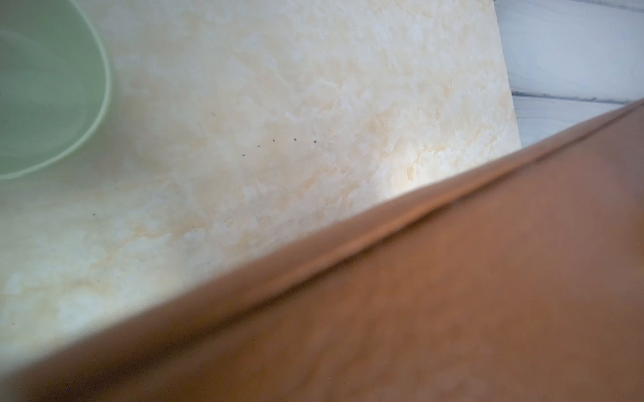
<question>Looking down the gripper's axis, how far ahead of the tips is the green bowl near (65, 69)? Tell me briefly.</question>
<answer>The green bowl: 93 millimetres.</answer>
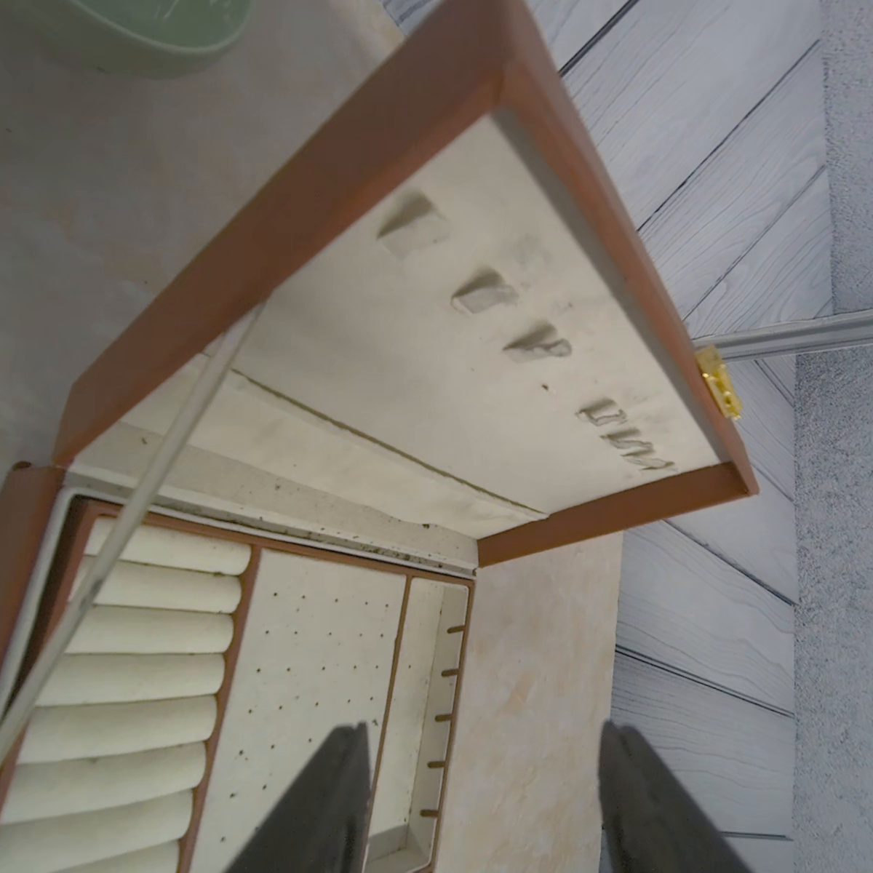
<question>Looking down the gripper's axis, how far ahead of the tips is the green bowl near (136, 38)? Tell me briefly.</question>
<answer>The green bowl: 142 millimetres.</answer>
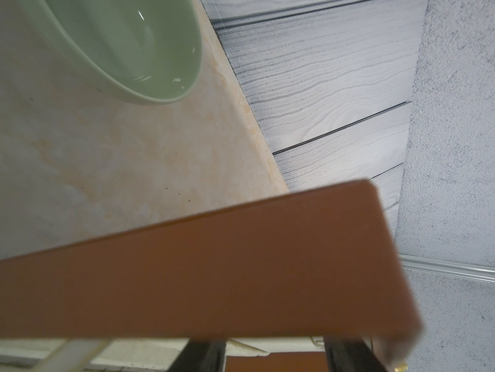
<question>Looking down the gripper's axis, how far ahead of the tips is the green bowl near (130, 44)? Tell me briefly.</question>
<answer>The green bowl: 143 millimetres.</answer>
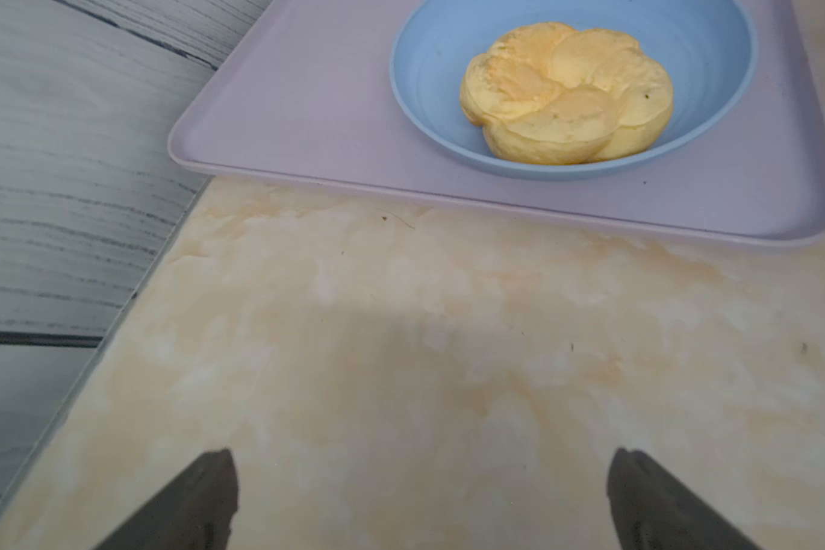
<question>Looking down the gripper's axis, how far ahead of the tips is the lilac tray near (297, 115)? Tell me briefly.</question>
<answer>The lilac tray: 209 millimetres.</answer>
